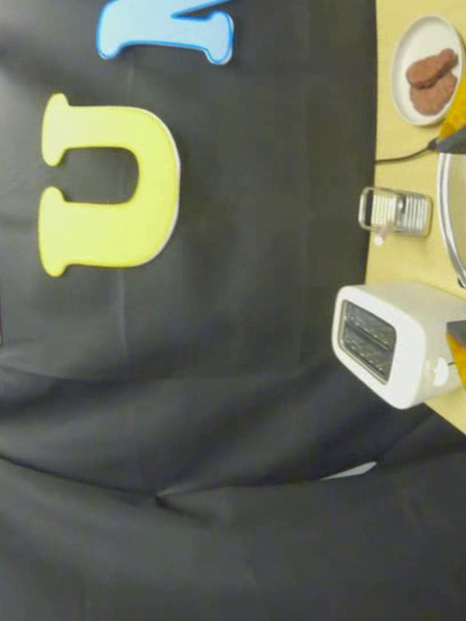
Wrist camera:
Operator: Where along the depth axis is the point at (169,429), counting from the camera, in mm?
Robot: About 777 mm
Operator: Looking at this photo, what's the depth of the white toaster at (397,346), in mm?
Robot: About 457 mm
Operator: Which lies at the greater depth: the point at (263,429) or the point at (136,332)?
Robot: The point at (263,429)
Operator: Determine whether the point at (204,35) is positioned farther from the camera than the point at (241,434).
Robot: No
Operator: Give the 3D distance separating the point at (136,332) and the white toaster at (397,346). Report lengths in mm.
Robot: About 532 mm
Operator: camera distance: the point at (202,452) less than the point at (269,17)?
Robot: No
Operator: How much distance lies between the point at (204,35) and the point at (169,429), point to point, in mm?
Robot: About 828 mm
